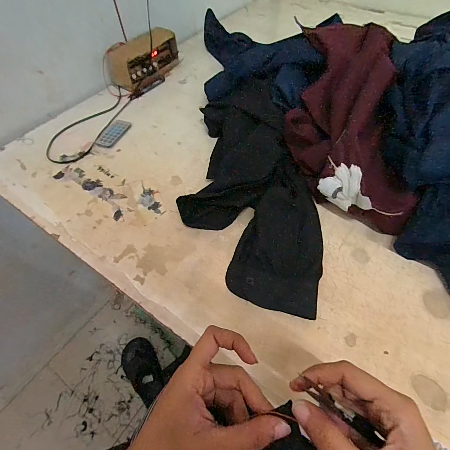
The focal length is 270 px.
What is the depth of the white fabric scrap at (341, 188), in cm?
41.7
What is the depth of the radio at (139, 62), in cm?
70.5
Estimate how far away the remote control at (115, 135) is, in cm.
59.6
